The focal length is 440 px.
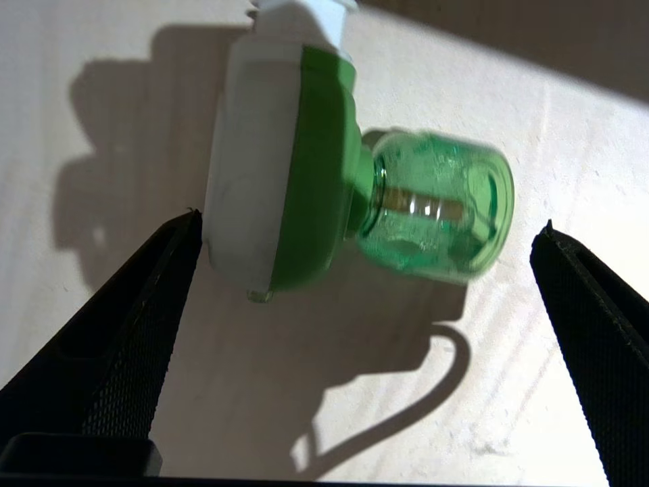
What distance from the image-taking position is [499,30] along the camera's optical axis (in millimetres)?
156

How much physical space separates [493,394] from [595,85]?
0.132 meters

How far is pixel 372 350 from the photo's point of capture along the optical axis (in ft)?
0.569

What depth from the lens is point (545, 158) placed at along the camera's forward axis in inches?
6.64

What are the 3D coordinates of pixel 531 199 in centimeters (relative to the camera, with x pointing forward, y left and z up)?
(17.1, -8.2, 1.7)

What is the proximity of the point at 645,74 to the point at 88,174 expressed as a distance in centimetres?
20.9

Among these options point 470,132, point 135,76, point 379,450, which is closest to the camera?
point 135,76

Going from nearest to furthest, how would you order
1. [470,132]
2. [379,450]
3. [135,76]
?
[135,76] → [470,132] → [379,450]

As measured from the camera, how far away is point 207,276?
0.513ft

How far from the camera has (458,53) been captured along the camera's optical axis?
6.10 inches

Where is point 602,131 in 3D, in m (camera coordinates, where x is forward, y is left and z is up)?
(0.171, -0.110, 0.044)

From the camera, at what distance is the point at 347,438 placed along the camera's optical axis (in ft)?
0.591

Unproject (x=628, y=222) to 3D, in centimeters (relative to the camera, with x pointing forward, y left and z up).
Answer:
(18.1, -12.8, 0.9)

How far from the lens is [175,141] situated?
0.146 m

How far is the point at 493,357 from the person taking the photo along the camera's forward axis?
0.183 metres

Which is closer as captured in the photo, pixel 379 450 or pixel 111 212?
pixel 111 212

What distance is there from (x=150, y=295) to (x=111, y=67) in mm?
89

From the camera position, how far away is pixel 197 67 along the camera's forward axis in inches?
5.61

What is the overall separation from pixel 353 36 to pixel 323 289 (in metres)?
0.089

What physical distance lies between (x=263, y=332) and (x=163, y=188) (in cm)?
6.3

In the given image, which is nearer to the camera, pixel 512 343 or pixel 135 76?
pixel 135 76

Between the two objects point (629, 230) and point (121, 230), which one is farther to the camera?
point (629, 230)

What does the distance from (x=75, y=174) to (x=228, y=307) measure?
67 mm
